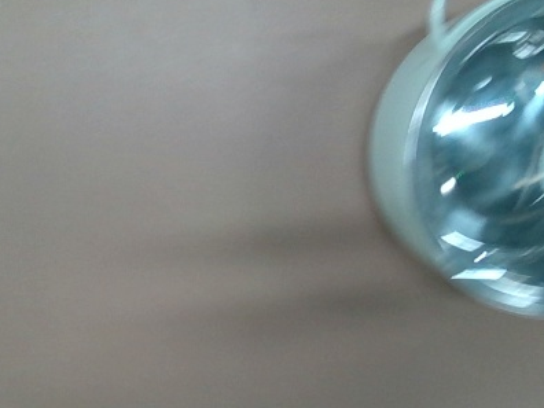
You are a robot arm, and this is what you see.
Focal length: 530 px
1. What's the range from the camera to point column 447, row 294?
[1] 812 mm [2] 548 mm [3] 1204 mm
[2]
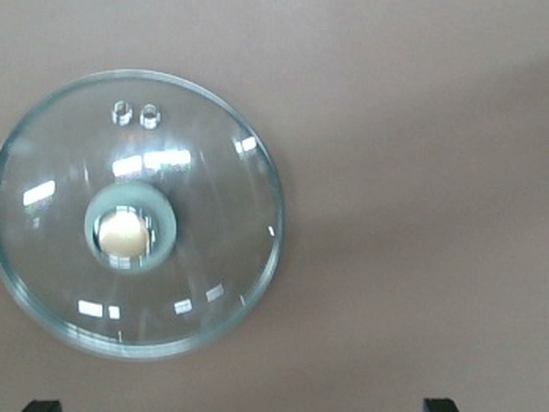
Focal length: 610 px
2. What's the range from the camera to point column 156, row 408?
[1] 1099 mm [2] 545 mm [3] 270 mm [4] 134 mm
[2]
